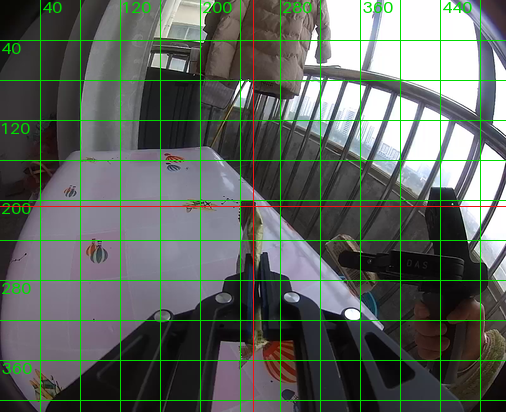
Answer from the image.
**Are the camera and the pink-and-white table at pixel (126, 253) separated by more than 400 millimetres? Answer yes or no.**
no

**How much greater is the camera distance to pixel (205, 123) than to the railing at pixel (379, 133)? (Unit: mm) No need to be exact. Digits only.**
825

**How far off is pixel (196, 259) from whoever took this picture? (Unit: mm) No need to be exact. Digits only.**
266

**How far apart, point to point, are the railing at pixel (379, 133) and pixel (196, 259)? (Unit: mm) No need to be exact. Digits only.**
836

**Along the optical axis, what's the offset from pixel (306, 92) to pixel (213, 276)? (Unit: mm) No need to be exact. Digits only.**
-744

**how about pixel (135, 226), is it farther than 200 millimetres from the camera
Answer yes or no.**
yes

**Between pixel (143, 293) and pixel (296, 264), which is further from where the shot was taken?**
pixel (296, 264)

